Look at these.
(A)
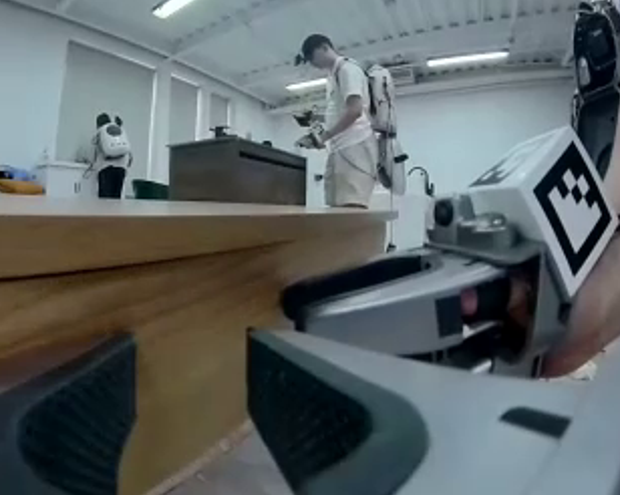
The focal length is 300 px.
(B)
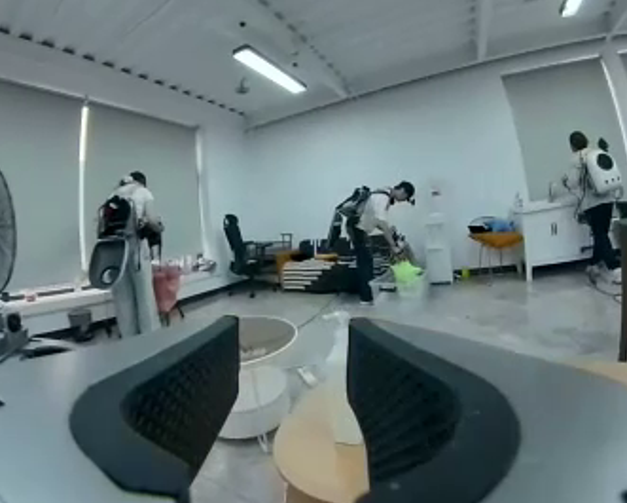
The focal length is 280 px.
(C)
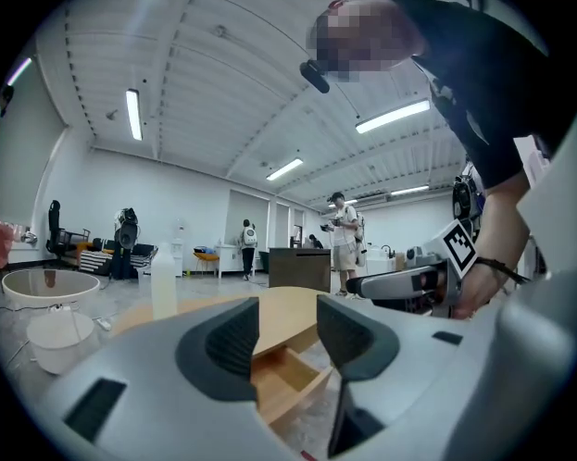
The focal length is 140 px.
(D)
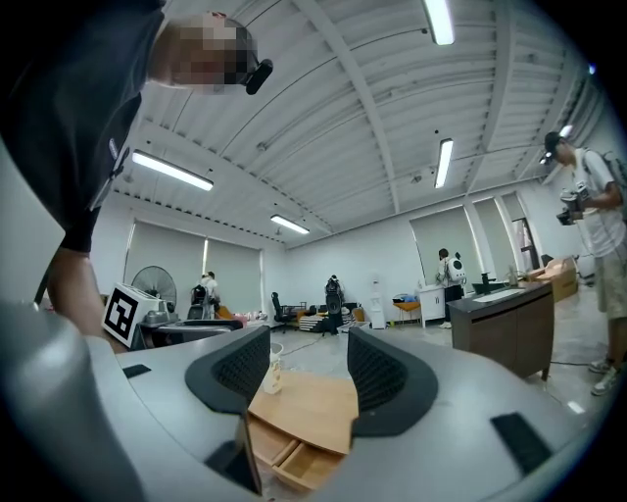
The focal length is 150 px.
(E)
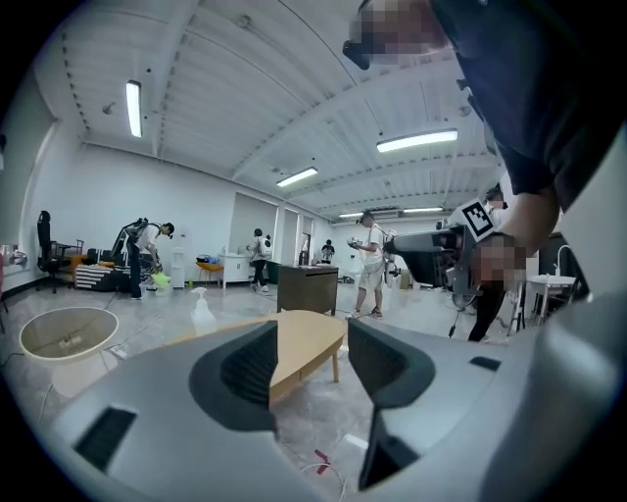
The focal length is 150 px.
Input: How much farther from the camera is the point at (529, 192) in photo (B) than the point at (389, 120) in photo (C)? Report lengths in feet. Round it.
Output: 5
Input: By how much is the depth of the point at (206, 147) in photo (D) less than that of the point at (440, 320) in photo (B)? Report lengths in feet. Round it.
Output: 3
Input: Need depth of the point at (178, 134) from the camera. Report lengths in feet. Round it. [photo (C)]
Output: 7
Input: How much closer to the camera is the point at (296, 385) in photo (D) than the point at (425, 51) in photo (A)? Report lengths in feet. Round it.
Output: 12
